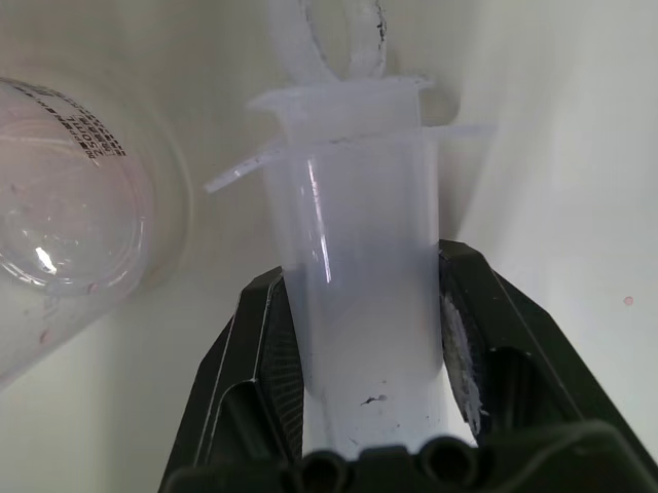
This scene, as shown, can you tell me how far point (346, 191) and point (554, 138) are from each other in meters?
0.054

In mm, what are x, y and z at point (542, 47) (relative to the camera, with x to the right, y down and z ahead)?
(48, -44, 87)

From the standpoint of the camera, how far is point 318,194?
2.88 inches

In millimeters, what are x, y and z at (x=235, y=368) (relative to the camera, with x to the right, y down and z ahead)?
(-14, 19, 63)

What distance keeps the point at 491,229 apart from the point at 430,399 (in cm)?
4.0

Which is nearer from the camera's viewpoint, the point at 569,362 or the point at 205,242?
the point at 569,362

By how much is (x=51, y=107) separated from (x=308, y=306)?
0.218ft

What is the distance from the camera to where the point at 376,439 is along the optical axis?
0.286ft

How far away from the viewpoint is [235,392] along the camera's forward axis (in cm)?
6.1

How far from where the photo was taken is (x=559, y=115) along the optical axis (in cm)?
9.0

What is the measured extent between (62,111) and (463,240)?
9.0 cm

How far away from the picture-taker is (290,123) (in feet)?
0.247

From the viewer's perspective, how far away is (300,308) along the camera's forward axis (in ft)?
0.265

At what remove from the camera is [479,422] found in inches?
2.64

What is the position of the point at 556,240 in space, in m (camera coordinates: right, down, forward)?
(0.055, -0.001, 0.095)

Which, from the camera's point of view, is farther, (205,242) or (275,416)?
(205,242)

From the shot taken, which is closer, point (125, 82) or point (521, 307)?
point (521, 307)

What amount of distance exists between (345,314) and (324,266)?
1.1 centimetres

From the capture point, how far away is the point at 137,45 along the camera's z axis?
3.55 inches

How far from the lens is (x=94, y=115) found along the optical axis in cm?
9.0

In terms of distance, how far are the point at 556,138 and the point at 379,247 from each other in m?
0.051
